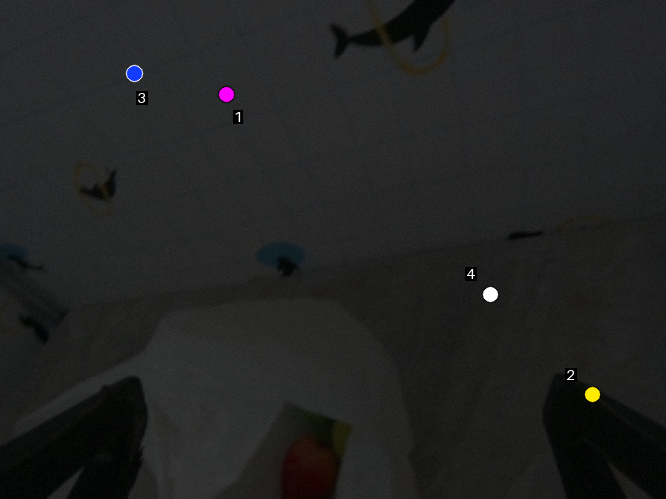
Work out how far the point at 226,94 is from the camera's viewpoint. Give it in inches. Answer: The estimated depth of the point at 226,94 from the camera is 20.1 inches.
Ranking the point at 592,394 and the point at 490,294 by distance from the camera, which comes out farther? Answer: Out of the point at 592,394 and the point at 490,294, the one further from the camera is the point at 490,294.
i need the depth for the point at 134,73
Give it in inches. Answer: In this image, the depth of the point at 134,73 is roughly 19.8 inches.
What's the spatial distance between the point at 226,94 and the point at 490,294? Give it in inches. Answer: A string stretched from the point at 226,94 to the point at 490,294 would measure 16.9 inches.
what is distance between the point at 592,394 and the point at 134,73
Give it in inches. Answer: From the point at 592,394 to the point at 134,73 it is 22.7 inches.
